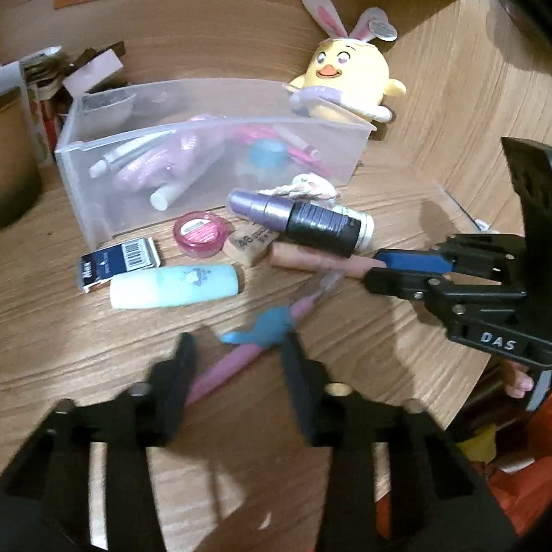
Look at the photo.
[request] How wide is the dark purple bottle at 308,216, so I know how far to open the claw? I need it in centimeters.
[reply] 2.7cm.
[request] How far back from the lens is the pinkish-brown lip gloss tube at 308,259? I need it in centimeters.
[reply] 16.0cm.
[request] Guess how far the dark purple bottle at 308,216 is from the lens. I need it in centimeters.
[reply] 15.2cm.
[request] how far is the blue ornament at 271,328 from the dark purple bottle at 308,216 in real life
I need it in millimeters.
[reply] 70mm.
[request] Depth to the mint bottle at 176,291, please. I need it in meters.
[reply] 0.136m.
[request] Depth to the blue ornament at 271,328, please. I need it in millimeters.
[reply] 131mm.
